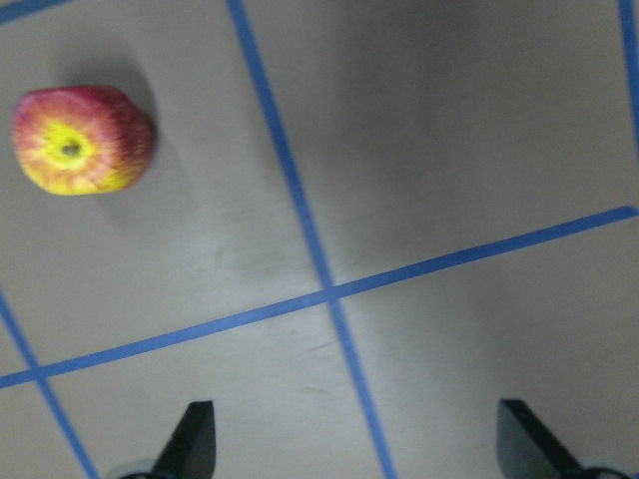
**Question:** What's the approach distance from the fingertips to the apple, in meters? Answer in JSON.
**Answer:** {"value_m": 0.103}

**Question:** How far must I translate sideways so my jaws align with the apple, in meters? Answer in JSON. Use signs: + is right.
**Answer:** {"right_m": -0.143}

